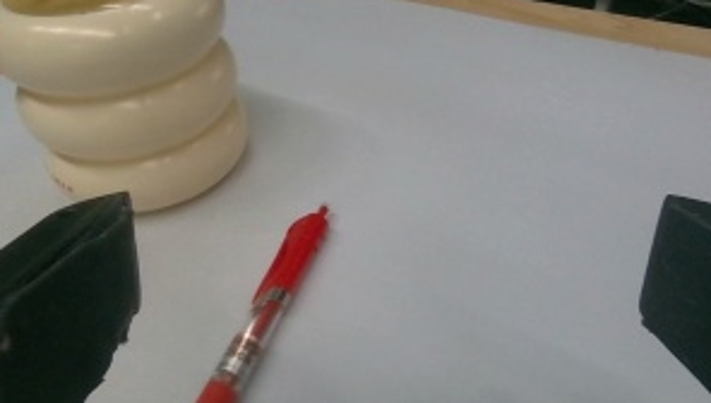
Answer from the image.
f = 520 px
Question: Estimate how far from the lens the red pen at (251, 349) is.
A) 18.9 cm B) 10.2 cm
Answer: A

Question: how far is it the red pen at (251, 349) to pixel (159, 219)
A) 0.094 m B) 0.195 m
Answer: A

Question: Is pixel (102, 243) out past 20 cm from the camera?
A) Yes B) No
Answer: B

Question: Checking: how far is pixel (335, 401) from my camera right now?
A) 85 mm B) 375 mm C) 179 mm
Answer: C

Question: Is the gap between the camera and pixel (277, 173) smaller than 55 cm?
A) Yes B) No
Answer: A

